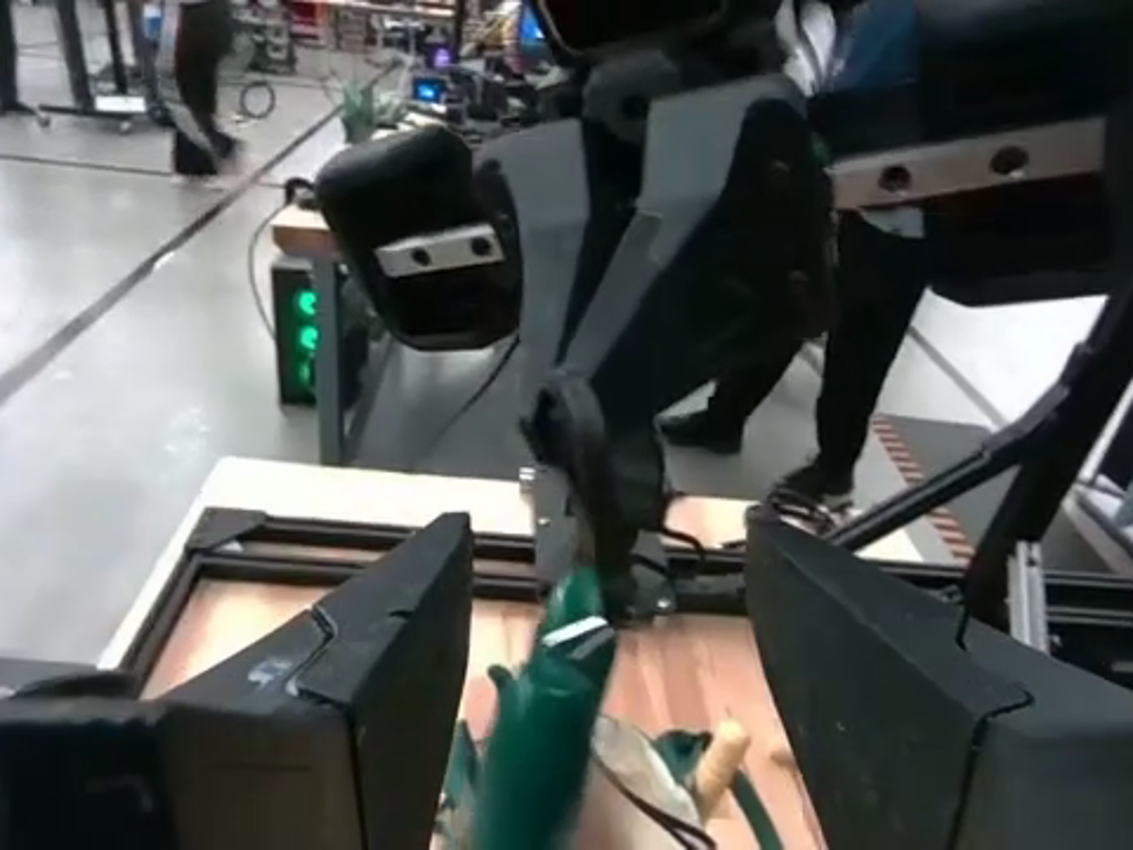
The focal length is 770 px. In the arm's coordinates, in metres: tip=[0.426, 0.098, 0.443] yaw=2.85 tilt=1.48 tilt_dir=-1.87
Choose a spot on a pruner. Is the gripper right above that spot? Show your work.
Pruner: at (560, 674)
Where the gripper would land: (600, 662)
Offset right in the image ≈ -0.006 m
Offset up in the image ≈ -0.001 m
Image right, in the arm's axes = (cos(yaw), sin(yaw)) = (cos(2.85), sin(2.85)) = (-0.958, 0.287)
Image up, in the arm's axes = (-sin(yaw), cos(yaw)) = (-0.287, -0.958)
Move = offset right · image right + offset up · image up = -0.006 · (-0.958, 0.287) + (-0.001) · (-0.287, -0.958) = (0.006, -0.001) m
Goal = tip + move = (0.426, 0.098) + (0.006, -0.001) = (0.432, 0.097) m
Length of the move = √(0.006² + (-0.001)²) = 0.006 m
Lined up (within 0.02 m)? 0.006 < 0.02, so yes
